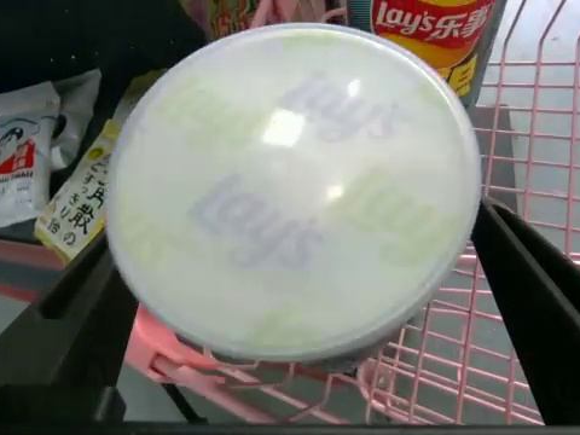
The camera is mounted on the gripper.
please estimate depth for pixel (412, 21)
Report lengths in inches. 5.8 in.
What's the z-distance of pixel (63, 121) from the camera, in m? 0.593 m.
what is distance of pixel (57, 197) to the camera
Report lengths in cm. 52.8 cm.
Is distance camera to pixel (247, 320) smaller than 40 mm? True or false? False.
